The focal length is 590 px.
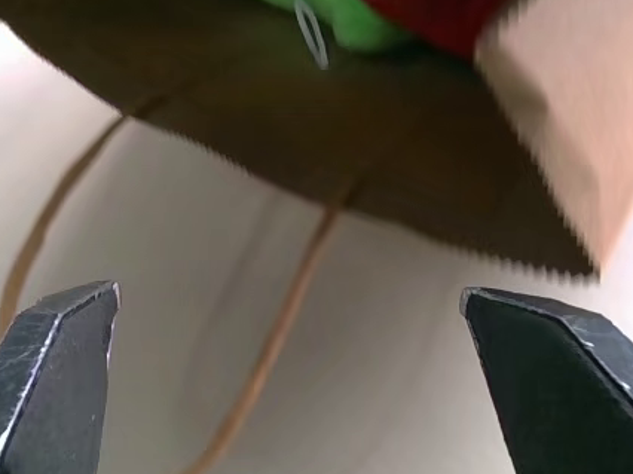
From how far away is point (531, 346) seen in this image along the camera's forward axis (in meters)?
0.087

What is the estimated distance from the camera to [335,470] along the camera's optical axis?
6.75 inches

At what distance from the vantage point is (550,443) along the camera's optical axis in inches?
3.21

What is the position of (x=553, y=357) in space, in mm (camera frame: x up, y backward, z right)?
(-16, -81, 31)

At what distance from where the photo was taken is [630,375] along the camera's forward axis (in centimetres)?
7.1

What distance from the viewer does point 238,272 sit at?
0.688 ft

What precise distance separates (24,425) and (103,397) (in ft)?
0.097

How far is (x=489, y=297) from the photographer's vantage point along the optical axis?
0.100m

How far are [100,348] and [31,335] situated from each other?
0.065 ft

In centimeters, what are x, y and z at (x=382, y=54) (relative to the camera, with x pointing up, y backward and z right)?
(6.9, -22.6, 2.5)

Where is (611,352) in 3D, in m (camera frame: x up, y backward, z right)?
(-0.014, -0.074, 0.035)

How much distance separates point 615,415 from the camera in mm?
69

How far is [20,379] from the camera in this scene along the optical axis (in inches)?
2.42

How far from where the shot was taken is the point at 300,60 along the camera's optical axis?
0.227m

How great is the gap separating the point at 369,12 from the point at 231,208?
87 millimetres
